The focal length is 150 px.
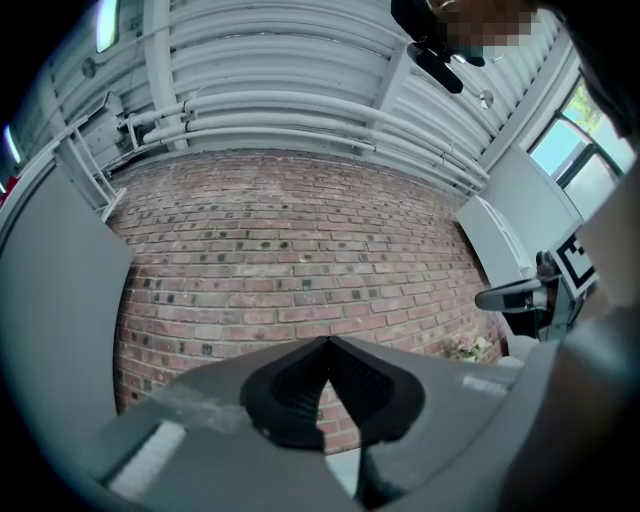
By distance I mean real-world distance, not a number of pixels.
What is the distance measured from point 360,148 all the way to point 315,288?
1324 millimetres

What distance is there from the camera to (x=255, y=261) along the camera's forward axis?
1.870 ft

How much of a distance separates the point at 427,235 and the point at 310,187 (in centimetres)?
81.6

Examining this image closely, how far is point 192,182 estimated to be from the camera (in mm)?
715

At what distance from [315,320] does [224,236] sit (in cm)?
52.3

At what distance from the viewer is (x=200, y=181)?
730 mm

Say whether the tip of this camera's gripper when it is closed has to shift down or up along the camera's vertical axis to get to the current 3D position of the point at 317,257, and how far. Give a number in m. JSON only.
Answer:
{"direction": "up", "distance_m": 0.058}

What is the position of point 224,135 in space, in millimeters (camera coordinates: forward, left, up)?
(905, 819, 1023)

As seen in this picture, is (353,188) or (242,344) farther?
(353,188)

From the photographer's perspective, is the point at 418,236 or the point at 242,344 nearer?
the point at 242,344

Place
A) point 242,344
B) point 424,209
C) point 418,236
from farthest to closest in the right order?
point 424,209 → point 418,236 → point 242,344

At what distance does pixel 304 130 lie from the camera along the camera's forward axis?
93.7 centimetres

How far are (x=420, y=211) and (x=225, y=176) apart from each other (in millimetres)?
1379

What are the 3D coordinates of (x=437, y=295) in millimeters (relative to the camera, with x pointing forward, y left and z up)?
(667, -596, -193)

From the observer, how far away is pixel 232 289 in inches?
19.65

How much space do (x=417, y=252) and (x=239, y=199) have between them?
1021mm

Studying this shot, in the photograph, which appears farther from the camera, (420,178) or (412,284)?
(420,178)

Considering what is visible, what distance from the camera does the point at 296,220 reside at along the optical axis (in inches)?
27.90

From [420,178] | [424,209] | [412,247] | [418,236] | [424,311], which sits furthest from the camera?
[420,178]

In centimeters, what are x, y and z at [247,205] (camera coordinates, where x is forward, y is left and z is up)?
(69.8, 38.7, 27.2)

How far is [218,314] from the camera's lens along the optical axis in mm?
446

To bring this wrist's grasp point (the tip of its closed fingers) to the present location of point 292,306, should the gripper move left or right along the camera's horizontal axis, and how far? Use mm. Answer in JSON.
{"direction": "left", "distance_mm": 119}

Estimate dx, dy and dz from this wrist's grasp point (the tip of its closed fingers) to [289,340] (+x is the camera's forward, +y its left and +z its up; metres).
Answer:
(0.352, 0.121, -0.221)

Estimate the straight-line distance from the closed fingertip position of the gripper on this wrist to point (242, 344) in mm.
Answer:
474

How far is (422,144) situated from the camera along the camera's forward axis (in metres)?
1.064

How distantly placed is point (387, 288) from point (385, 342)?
228mm

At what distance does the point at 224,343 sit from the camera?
1.338ft
